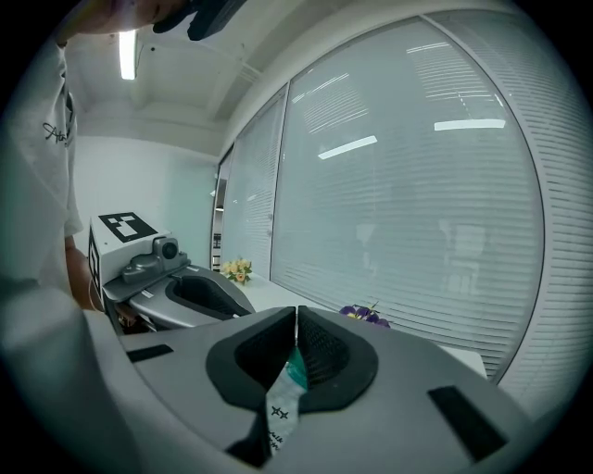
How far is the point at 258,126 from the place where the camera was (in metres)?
1.103

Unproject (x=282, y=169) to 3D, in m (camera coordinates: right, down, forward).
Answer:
(-0.093, -0.401, 0.778)

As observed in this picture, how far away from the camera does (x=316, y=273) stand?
22.90 inches

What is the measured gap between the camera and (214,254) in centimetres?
229.1

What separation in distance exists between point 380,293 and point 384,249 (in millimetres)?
145

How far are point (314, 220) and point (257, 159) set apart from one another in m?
0.809

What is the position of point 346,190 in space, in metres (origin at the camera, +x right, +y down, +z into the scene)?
(0.180, -0.177, 0.494)

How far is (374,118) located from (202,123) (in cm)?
314.0

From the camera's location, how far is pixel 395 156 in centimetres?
36.2

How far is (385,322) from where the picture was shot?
7.99 inches

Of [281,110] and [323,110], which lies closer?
[323,110]

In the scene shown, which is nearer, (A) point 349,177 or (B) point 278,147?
(A) point 349,177

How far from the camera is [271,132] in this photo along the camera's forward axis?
89.5 cm

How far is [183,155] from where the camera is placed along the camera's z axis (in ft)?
5.887

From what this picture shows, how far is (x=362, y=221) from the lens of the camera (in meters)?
0.449

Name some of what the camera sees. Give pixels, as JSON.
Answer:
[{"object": "pouch", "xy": [281, 407]}]

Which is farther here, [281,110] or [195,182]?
[195,182]

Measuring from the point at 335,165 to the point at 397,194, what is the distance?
27.3 cm
